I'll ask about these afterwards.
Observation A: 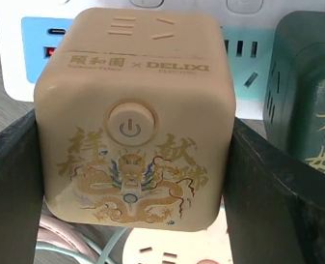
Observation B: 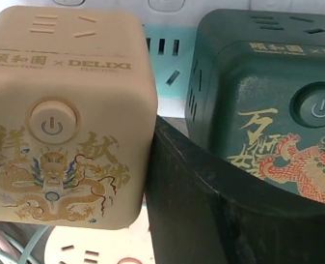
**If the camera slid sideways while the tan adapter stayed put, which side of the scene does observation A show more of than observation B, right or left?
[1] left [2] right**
1

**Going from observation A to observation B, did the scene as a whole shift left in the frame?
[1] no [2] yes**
2

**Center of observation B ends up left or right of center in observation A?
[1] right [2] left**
1

